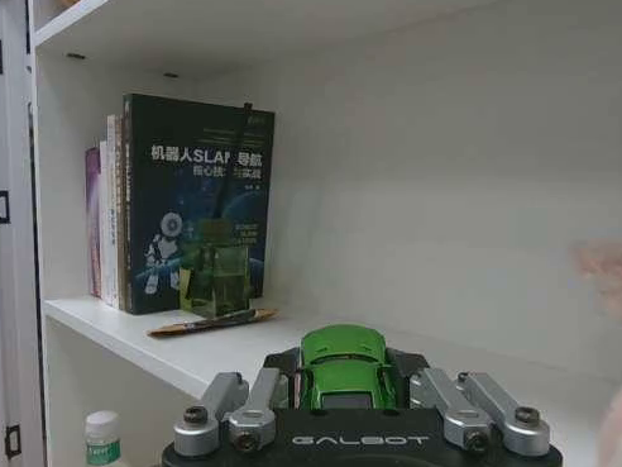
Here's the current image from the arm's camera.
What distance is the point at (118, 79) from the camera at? 720 millimetres
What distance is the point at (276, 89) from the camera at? 672 millimetres
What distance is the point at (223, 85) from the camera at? 759 millimetres
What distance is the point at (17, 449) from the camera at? 2062 millimetres
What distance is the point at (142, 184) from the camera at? 587 millimetres
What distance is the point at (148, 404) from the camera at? 782 millimetres
